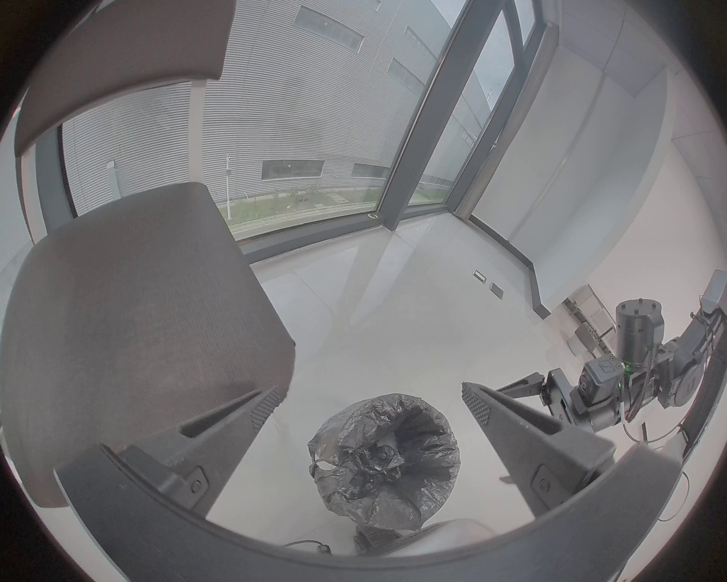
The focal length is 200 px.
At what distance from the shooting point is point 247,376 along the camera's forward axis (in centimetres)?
10.3

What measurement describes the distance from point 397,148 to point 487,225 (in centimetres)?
185.6

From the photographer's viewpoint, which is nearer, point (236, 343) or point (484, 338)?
point (236, 343)

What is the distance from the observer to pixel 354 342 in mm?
633

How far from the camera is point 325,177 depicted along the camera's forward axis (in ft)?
2.57

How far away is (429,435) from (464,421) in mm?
341

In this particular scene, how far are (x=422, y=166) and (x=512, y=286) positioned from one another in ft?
4.08

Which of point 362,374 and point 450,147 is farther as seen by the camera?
point 450,147

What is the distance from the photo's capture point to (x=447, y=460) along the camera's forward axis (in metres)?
0.27

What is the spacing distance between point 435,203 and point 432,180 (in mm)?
452

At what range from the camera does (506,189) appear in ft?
6.07

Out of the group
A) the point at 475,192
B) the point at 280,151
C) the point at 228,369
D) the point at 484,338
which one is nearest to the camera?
the point at 228,369

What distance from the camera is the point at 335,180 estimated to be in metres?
0.83

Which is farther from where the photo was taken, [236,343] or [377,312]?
[377,312]

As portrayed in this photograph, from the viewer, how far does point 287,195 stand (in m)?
0.70

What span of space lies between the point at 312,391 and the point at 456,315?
0.73m

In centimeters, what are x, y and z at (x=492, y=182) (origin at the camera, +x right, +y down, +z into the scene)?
(152.6, -130.9, 190.0)

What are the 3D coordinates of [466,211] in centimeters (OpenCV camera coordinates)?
(123.0, -98.6, 212.2)

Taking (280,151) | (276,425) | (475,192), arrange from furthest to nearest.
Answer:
(475,192) → (280,151) → (276,425)

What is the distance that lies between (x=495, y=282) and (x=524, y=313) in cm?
32.6

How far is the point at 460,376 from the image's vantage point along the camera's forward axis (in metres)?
0.66

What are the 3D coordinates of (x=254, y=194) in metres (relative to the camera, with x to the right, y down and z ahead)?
(-0.391, -0.347, 0.595)

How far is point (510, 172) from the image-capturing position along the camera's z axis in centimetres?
172.6
